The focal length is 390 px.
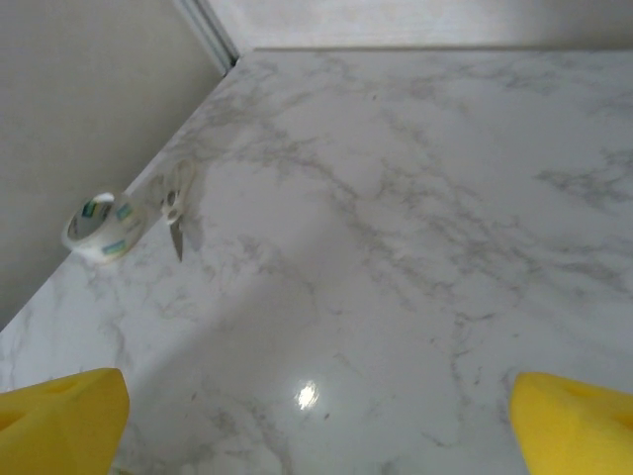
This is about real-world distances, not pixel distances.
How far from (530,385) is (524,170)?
313mm

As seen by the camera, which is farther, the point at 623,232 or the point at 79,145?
the point at 79,145

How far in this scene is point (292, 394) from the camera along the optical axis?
0.324 metres

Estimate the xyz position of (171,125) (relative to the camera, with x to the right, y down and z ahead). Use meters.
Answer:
(-0.271, -0.217, 0.727)

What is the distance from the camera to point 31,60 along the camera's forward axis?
545 mm

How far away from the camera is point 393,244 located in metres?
0.363

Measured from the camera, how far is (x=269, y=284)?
1.301 ft

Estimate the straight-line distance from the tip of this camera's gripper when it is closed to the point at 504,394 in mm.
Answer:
223

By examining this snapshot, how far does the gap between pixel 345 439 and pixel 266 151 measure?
1.199ft

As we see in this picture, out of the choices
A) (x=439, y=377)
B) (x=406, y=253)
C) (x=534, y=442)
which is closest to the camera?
(x=534, y=442)

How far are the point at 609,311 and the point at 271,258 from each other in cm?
29.3

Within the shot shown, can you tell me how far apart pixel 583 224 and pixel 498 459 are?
7.37 inches

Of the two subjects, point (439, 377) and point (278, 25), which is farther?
point (278, 25)

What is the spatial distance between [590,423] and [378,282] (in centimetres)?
28.0

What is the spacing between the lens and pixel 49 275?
2.071 feet

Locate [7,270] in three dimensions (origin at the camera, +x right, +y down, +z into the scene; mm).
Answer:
(-471, 46, 588)

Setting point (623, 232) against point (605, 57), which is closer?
point (623, 232)

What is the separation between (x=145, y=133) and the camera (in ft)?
2.277

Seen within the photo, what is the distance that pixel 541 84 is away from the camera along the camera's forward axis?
395 mm

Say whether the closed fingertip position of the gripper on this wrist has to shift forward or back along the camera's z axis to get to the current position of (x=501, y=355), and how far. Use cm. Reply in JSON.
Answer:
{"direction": "forward", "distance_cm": 18.3}

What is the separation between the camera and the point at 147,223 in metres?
0.542

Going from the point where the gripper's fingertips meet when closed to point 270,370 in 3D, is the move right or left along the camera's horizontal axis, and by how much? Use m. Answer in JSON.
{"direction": "left", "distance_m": 0.041}

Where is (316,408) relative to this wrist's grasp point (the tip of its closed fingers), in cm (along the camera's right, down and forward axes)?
(-0.1, 9.7, 21.6)

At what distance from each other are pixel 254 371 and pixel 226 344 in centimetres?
4.5

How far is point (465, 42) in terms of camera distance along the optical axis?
0.472m

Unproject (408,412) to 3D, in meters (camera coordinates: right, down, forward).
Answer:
(0.067, 0.124, 0.281)

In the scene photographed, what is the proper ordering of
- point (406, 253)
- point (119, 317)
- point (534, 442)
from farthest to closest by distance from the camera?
point (119, 317) > point (406, 253) > point (534, 442)
